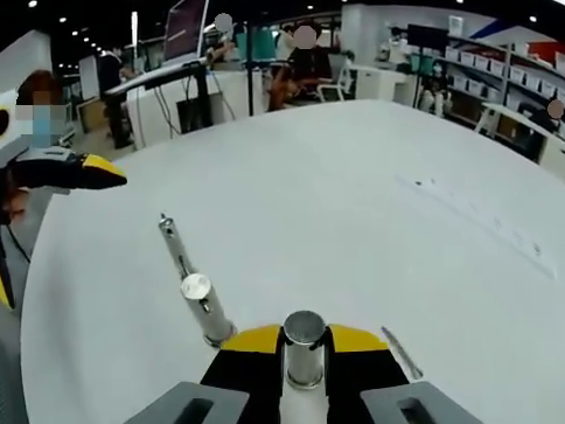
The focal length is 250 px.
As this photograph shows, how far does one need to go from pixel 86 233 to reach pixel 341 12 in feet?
20.96

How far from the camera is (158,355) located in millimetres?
151

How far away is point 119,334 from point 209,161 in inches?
12.71

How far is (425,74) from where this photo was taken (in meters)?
2.91

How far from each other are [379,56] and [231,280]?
17.425ft

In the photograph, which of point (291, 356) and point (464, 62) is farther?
point (464, 62)

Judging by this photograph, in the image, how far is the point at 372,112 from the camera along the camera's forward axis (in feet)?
2.30

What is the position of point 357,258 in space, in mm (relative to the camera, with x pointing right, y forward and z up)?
(73, 230, -45)

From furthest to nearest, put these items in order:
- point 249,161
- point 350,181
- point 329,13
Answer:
point 329,13, point 249,161, point 350,181

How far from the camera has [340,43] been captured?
15.454 feet

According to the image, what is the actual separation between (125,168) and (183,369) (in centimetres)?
42.9

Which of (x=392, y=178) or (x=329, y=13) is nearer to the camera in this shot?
(x=392, y=178)

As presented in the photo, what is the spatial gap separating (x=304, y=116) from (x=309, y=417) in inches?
25.87

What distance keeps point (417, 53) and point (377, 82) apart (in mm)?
1389

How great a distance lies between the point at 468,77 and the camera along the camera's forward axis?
3.32 metres

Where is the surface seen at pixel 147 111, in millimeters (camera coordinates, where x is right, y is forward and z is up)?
(-1092, 1666, 809)

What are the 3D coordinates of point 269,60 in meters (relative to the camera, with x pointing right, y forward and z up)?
(-0.108, 1.579, 1.118)

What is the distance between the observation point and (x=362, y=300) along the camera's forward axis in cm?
19.1

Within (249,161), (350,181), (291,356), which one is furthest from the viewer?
(249,161)

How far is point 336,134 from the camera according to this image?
1.682 ft

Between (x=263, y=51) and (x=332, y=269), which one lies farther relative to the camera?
(x=263, y=51)

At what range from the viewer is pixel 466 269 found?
20.4 cm

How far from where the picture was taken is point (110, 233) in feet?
0.89
